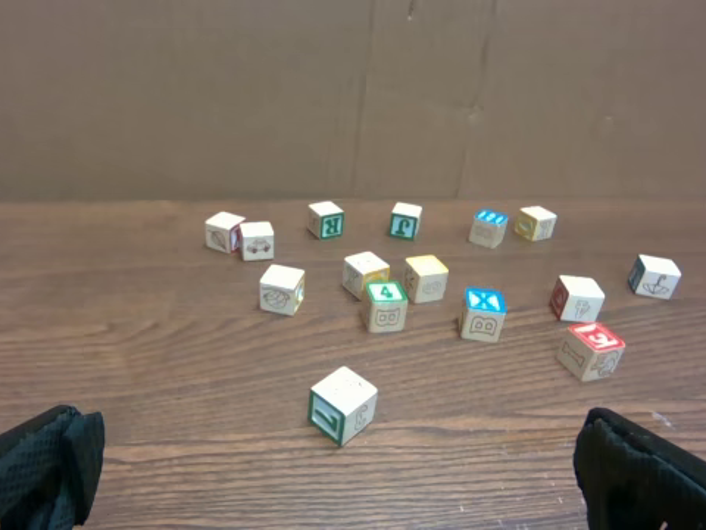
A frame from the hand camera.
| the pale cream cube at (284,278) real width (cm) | 3.6 |
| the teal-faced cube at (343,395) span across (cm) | 4.2 |
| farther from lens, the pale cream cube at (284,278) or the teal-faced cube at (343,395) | pale cream cube |
